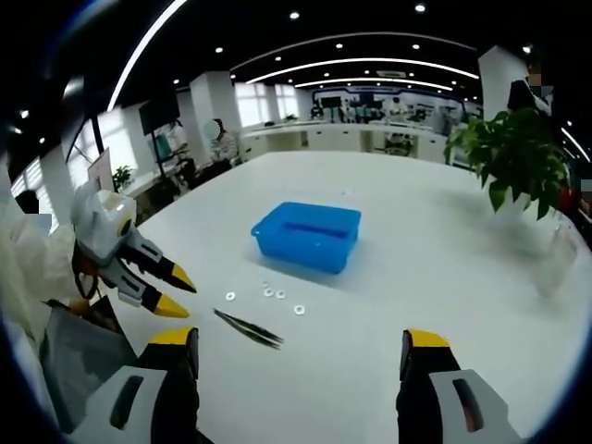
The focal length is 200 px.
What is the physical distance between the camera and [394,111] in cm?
368.2

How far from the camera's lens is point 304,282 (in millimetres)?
291

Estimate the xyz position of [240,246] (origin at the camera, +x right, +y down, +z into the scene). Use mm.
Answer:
(-117, 20, 387)

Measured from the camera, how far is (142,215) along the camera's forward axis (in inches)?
76.73

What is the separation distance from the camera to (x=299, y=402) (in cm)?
14.9

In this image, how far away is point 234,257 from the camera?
1.181ft

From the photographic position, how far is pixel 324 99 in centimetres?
420.5

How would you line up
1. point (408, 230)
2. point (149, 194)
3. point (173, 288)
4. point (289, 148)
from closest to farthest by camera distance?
point (173, 288) < point (408, 230) < point (149, 194) < point (289, 148)

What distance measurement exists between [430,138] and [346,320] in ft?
8.23

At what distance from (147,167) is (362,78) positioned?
5.95 metres

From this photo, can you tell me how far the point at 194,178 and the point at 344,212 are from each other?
2.56 metres

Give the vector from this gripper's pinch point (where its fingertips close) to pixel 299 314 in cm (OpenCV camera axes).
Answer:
(-0.3, 4.1, 12.1)

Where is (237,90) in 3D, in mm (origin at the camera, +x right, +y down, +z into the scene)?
(-1619, -3899, 3937)

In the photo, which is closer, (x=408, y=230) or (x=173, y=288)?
(x=173, y=288)

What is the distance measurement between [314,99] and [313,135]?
13.735 ft

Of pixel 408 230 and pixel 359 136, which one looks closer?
pixel 408 230

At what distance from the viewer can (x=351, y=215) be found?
13.58 inches

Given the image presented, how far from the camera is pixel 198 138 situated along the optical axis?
12.239 feet

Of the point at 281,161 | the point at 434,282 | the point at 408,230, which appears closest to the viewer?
the point at 434,282

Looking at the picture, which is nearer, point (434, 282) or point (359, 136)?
point (434, 282)

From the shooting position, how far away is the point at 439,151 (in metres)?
1.74

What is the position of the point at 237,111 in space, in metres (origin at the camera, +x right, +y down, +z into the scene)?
(-1.338, -2.755, 3.508)

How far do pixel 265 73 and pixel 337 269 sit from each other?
5622mm

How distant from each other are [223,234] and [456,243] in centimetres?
51.3

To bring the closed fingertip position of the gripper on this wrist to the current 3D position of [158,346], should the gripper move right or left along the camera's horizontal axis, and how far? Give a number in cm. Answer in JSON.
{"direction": "left", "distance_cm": 7.4}

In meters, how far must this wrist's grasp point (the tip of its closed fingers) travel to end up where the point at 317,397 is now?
0.11

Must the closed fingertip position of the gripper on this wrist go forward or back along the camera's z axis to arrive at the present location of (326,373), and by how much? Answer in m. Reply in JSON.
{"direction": "forward", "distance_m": 0.050}
